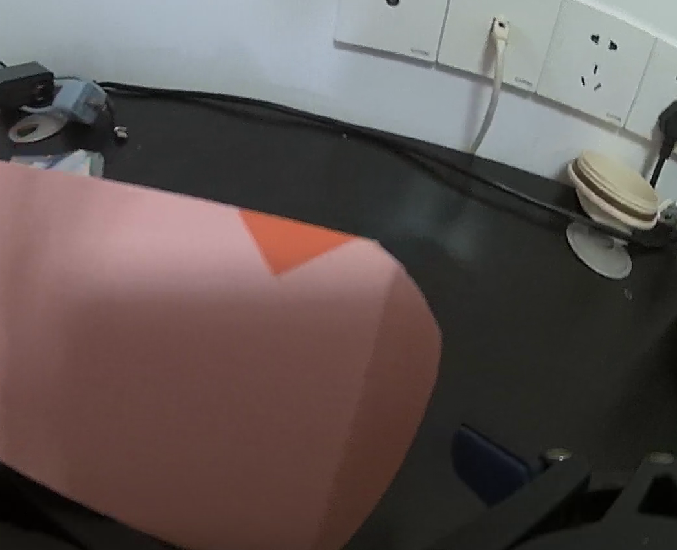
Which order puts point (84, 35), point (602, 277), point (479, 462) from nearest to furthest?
point (479, 462)
point (602, 277)
point (84, 35)

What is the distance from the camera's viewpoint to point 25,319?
0.066 m

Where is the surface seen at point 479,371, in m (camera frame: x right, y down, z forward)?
(0.073, 0.048, 0.235)

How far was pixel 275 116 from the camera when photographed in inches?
15.55

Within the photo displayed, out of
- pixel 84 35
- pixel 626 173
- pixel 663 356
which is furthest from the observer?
pixel 84 35

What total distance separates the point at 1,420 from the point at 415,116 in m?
0.393

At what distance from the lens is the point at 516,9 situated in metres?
0.310

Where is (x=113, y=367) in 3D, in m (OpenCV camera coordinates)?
(-0.034, 0.014, 0.067)

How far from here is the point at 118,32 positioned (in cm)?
39.2

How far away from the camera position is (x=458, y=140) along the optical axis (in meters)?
0.403

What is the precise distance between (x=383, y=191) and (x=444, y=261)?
0.073 meters

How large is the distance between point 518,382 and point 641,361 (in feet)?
0.329

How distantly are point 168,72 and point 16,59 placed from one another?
0.214 metres

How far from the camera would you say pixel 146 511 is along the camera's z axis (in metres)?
0.062

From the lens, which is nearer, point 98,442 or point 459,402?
point 98,442

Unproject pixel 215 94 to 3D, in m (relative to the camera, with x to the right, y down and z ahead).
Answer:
(-0.107, -0.164, 0.401)

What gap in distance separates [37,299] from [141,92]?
0.407 meters

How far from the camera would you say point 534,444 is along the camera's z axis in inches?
8.24

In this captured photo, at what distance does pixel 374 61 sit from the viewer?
374 millimetres

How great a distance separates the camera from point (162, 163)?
327mm

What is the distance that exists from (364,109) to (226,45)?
5.38 inches

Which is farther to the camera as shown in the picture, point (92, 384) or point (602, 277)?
point (602, 277)

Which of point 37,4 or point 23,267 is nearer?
point 23,267
